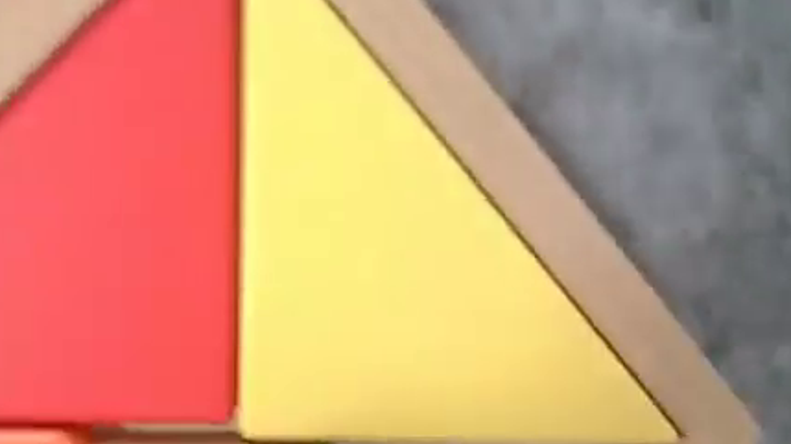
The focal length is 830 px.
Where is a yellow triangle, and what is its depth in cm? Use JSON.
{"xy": [401, 317], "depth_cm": 11.9}
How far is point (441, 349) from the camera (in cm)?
12.1
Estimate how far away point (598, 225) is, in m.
0.122
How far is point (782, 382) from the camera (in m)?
0.142
